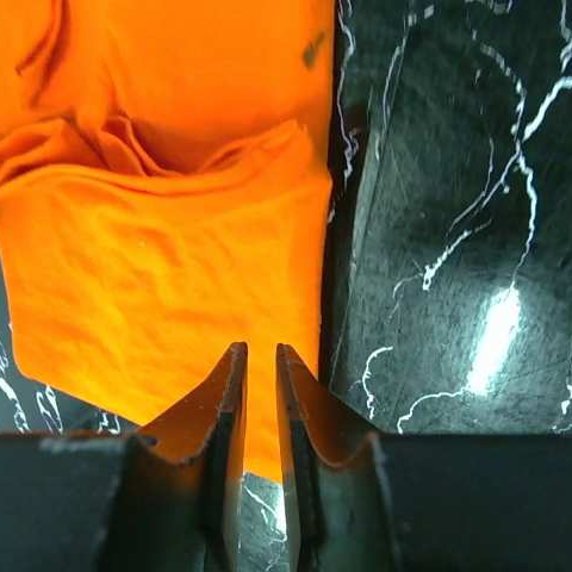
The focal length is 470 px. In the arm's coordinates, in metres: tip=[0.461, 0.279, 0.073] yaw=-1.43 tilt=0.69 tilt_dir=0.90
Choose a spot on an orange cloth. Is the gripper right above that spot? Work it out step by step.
Orange cloth: at (150, 173)
Where the gripper would land: (326, 295)
Offset right in the image ≈ -0.079 m
Offset up in the image ≈ 0.046 m
Image right, in the arm's axes = (cos(yaw), sin(yaw)) = (cos(-1.43), sin(-1.43)) = (0.140, -0.990)
Image up, in the arm's axes = (-sin(yaw), cos(yaw)) = (0.990, 0.140)
Move = offset right × image right + offset up × image up = -0.079 × (0.140, -0.990) + 0.046 × (0.990, 0.140) = (0.034, 0.085) m
Goal = tip + move = (0.461, 0.279) + (0.034, 0.085) = (0.495, 0.364) m
Length of the move = √(0.034² + 0.085²) = 0.092 m
Lined up (within 0.02 m)? 0.092 ≥ 0.02, so no
